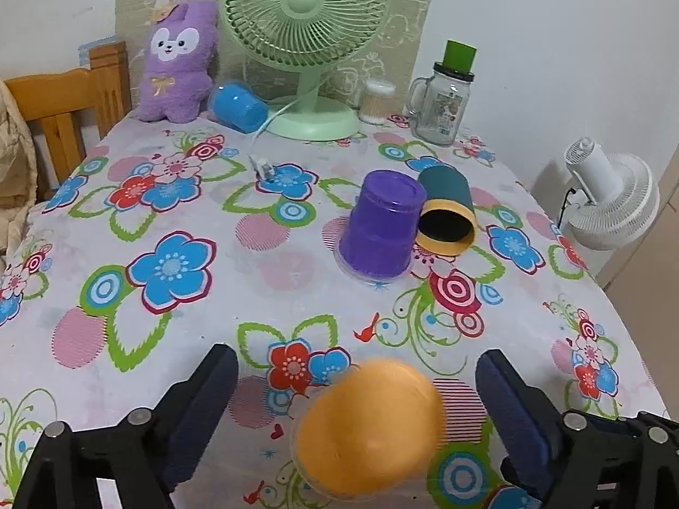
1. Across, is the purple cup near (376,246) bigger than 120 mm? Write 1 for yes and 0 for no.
0
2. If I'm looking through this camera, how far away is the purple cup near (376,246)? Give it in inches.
10.7 in
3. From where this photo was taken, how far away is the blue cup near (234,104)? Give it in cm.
44.0 cm
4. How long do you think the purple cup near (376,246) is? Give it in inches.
3.7 in
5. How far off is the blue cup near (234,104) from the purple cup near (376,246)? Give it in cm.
34.1 cm
